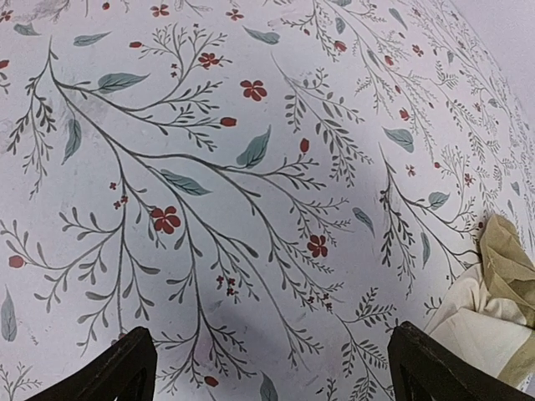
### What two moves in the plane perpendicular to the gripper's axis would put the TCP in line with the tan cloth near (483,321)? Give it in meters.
right: 0.182 m and down: 0.084 m

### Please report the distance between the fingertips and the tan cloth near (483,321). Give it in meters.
0.207 m

